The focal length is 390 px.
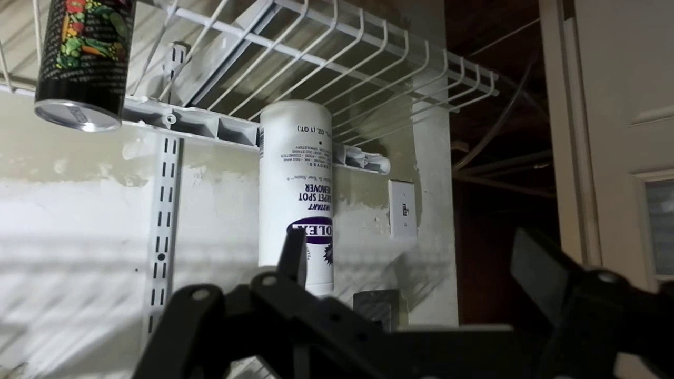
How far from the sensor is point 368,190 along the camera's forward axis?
0.710 metres

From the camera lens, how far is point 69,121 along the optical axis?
217mm

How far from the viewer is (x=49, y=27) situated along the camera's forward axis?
20.5 cm

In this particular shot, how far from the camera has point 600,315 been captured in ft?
0.301

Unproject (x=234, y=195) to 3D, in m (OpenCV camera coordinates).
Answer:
(-0.150, 0.004, 0.552)

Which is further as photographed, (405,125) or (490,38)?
(490,38)

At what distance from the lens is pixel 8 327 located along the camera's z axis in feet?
1.286

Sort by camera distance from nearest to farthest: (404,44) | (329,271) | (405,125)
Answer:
1. (404,44)
2. (329,271)
3. (405,125)

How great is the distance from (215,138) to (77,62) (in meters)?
0.248

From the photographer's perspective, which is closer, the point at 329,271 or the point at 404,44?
the point at 404,44

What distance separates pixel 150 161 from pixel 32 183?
0.121m

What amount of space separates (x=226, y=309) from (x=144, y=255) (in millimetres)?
417

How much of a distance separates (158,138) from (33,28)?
175 mm

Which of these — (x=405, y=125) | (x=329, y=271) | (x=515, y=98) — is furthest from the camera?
(x=515, y=98)

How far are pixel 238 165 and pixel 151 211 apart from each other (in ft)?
0.439

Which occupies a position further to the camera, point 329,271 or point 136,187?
point 136,187

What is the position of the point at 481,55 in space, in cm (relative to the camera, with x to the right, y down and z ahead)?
(81.8, -79.2, 223.4)

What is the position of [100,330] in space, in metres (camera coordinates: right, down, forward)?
(-0.269, 0.156, 0.435)

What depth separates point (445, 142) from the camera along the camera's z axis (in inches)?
33.76

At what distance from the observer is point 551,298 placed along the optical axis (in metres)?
0.132

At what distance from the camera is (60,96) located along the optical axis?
0.196 meters

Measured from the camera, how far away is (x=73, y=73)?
0.198 metres

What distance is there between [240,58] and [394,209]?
18.62 inches
